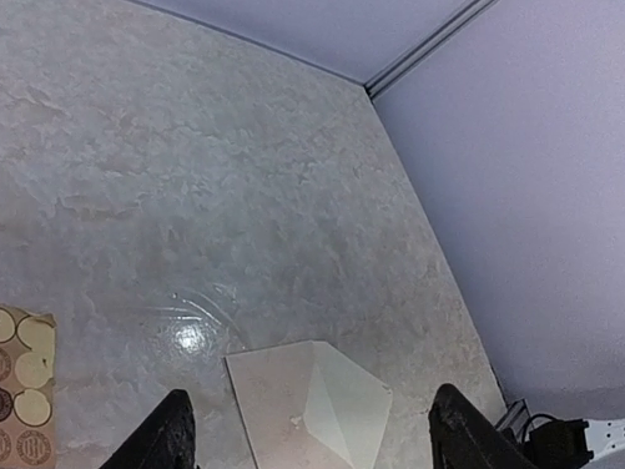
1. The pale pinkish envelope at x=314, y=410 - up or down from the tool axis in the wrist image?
down
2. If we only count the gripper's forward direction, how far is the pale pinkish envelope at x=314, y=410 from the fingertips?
roughly 197 mm
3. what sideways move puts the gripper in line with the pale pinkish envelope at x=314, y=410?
right 8 mm
